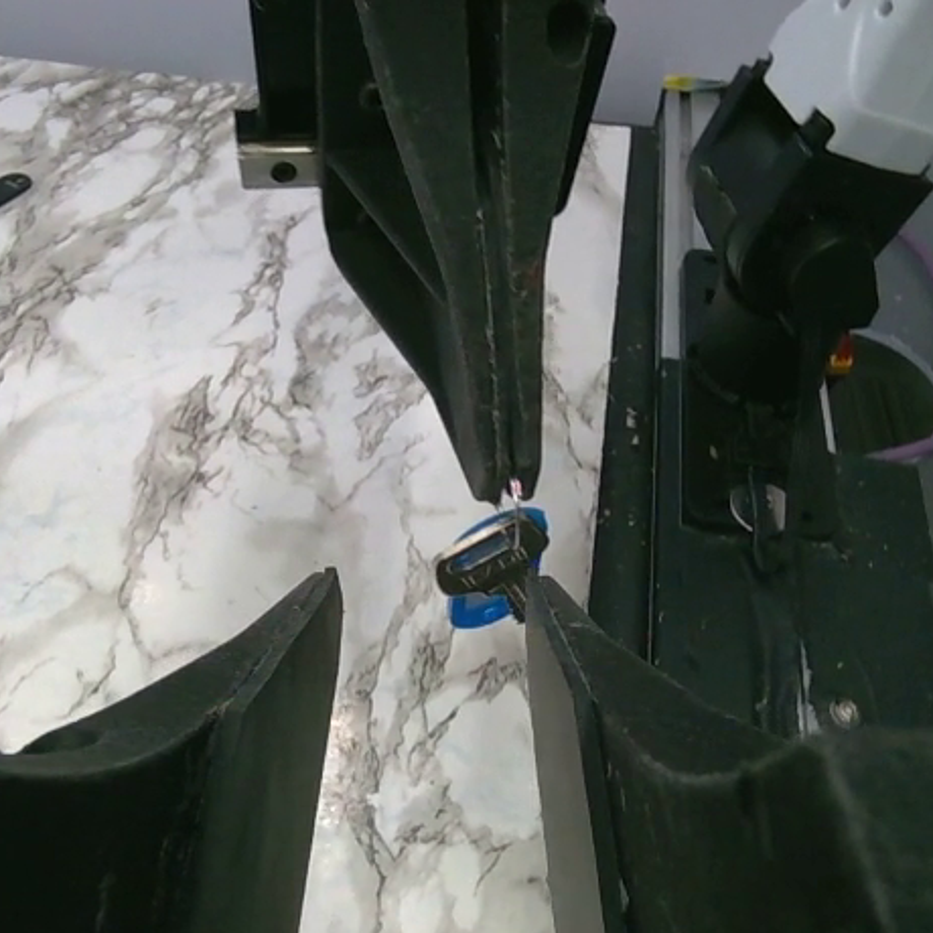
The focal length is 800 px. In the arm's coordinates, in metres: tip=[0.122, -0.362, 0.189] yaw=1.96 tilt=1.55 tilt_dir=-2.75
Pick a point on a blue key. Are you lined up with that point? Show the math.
Blue key: at (491, 564)
Going straight down, the gripper lands at: (442, 846)
Error right in the image ~ 0.011 m
Error up in the image ~ 0.006 m
Image right, in the arm's axes = (cos(yaw), sin(yaw)) = (cos(1.96), sin(1.96)) = (-0.379, 0.925)
Image up, in the arm's axes = (-sin(yaw), cos(yaw)) = (-0.925, -0.379)
Move = error right * image right + error up * image up = 0.011 * (-0.379, 0.925) + 0.006 * (-0.925, -0.379) = (-0.010, 0.008) m
New position = tip + move = (0.122, -0.362) + (-0.010, 0.008) = (0.112, -0.354) m
Distance to move = sqrt((-0.010)**2 + 0.008**2) = 0.013 m
Lined up (within 0.02 m)? 0.013 < 0.02, so yes
